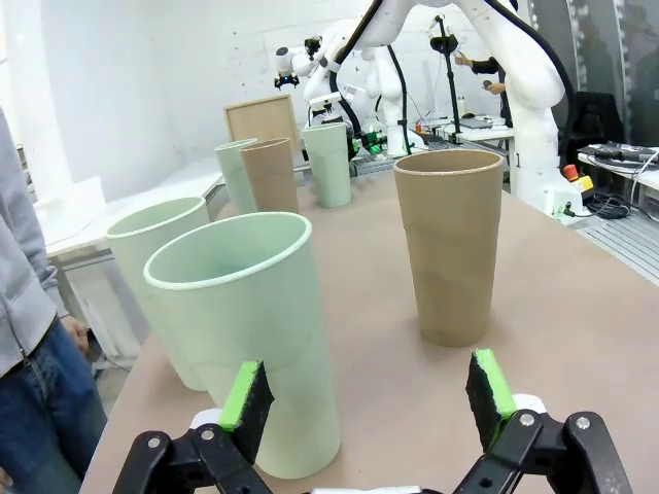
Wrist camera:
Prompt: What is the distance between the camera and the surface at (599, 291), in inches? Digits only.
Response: 13.1

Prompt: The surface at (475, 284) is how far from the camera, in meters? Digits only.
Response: 0.281

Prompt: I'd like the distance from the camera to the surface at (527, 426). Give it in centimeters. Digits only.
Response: 7.7

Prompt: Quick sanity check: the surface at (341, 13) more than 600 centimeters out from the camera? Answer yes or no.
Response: No.

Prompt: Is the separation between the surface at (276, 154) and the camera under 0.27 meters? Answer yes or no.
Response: No.

